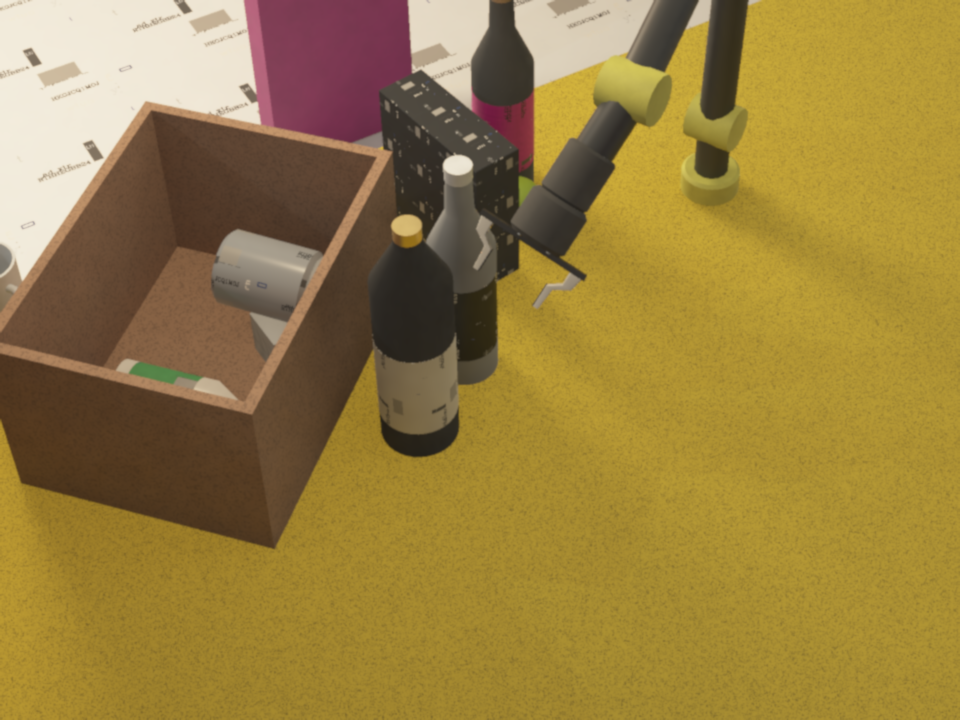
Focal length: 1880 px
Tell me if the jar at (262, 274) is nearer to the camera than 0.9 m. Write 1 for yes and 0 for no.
0
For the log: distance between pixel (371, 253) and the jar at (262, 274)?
~0.12 m.
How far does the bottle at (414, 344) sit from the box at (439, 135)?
~0.32 m.
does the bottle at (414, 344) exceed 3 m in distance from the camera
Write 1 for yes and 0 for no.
0
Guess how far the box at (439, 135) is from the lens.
~2.14 m.
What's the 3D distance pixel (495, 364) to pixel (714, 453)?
~0.27 m.
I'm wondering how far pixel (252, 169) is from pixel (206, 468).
~0.40 m.
